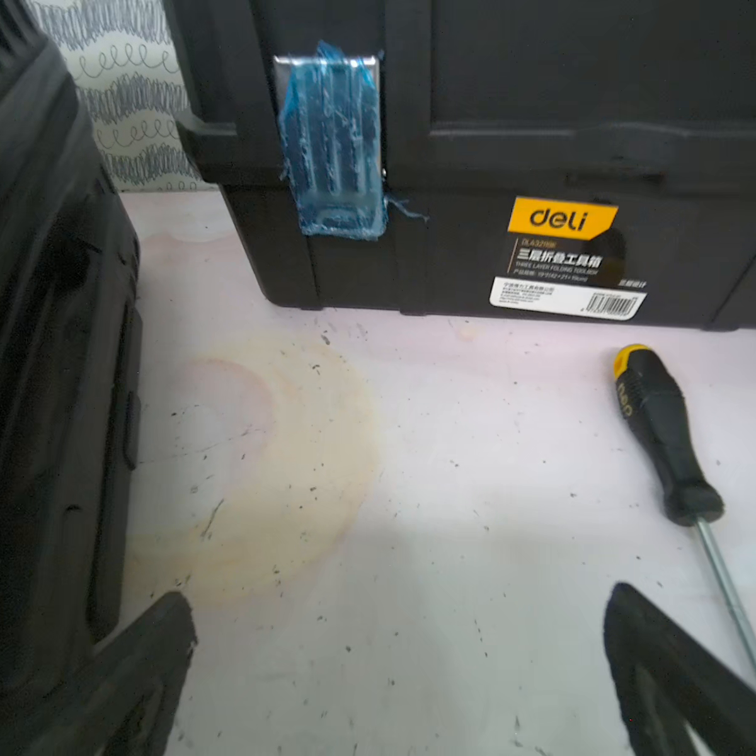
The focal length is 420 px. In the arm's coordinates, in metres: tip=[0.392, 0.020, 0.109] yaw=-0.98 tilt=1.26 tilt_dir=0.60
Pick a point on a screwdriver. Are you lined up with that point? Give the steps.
Screwdriver: pixel (656, 433)
Spot straight below the gripper: (399, 696)
Error right in the picture: about 0.121 m
Error up in the picture: about 0.090 m
Picture right, in the arm's axes = (cos(yaw), sin(yaw)) = (cos(-0.98), sin(-0.98)) = (0.557, -0.830)
Picture up, in the arm's axes = (-sin(yaw), cos(yaw)) = (0.830, 0.557)
Move = error right * picture right + error up * picture up = 0.121 * (0.557, -0.830) + 0.090 * (0.830, 0.557) = (0.142, -0.050) m
Goal = tip + move = (0.392, 0.020) + (0.142, -0.050) = (0.534, -0.030) m
Distance to move = sqrt(0.142^2 + (-0.050)^2) = 0.151 m
Lined up (within 0.02 m)? 0.151 >= 0.02, so no
